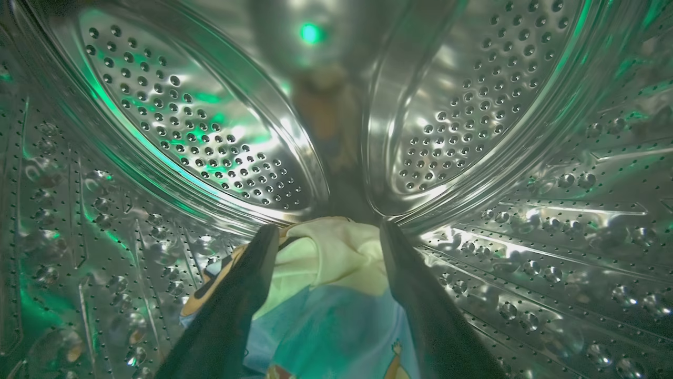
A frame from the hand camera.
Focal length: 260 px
If I'm looking through this camera, how far away is the spot at pixel <621, 199>?
Answer: ~19.6 cm.
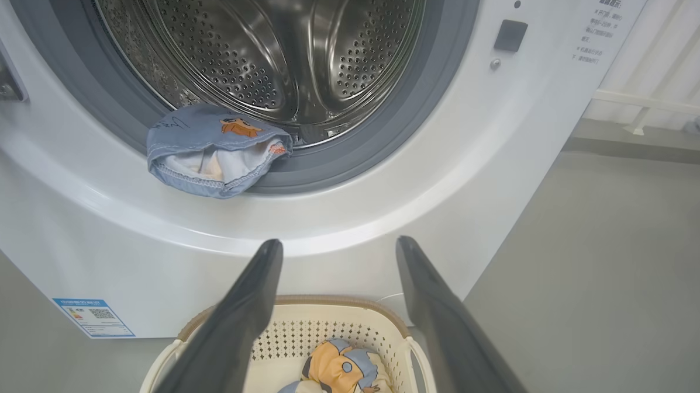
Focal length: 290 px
If I'm looking through this camera, how far away is the spot at pixel <56, 36>?
Answer: ~18.3 cm.
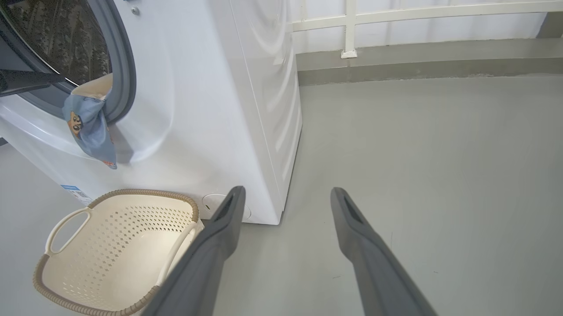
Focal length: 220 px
If I'm looking through this camera, how far away is the spot at pixel <322, 225>?
Answer: ~45.6 cm.
